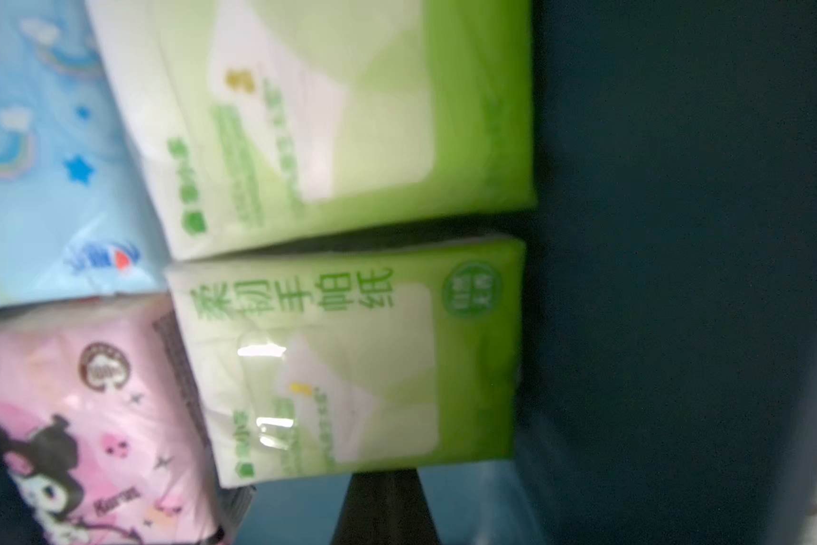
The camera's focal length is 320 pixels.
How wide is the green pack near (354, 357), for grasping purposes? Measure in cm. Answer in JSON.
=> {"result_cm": 6.6}
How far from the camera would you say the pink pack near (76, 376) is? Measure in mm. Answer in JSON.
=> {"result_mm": 69}
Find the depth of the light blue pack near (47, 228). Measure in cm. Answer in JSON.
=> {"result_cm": 5.8}
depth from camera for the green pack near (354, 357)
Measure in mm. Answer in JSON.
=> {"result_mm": 64}
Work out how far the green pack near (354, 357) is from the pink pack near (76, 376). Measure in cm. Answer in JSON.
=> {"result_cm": 6.1}
